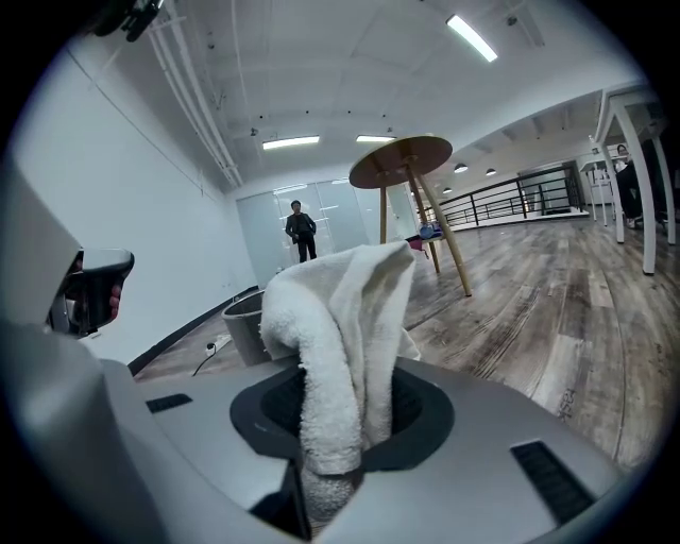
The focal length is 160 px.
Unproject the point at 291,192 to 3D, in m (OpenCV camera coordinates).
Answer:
(-1.387, -2.195, 3.950)

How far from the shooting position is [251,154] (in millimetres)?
3273

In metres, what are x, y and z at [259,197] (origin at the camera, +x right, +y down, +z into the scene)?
(-2.189, -2.024, 3.702)

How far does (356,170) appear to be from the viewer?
724 millimetres

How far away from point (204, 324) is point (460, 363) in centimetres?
217.9

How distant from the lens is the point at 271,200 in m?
3.804

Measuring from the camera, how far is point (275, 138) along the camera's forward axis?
3.080 m

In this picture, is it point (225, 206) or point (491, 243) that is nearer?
point (491, 243)

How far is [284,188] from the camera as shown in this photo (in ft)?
12.711

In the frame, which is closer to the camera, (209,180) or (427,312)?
(427,312)

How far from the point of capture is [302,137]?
2.706 m

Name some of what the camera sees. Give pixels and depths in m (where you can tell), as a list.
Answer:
- person [301, 230]: 3.085 m
- bin [245, 325]

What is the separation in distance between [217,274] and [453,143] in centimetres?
617.8

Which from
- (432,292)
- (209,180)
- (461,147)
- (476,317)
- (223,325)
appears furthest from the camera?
(461,147)

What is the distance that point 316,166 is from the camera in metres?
4.067

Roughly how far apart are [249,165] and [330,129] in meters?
2.378

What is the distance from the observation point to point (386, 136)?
3.298 m

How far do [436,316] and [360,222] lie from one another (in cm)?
441.1
